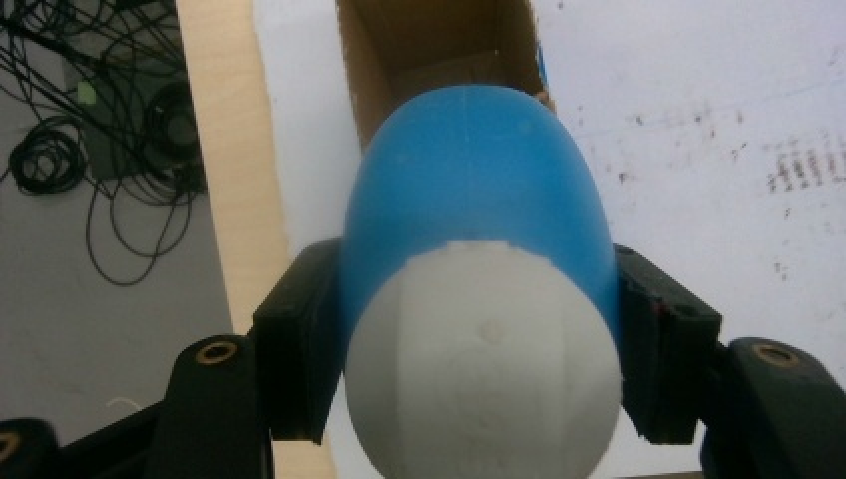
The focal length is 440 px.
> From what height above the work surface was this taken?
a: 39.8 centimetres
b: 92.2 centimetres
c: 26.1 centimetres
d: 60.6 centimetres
a
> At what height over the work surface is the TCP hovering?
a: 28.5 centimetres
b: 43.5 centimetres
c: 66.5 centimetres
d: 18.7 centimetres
a
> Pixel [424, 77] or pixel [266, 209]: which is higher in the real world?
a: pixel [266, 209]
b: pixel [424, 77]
b
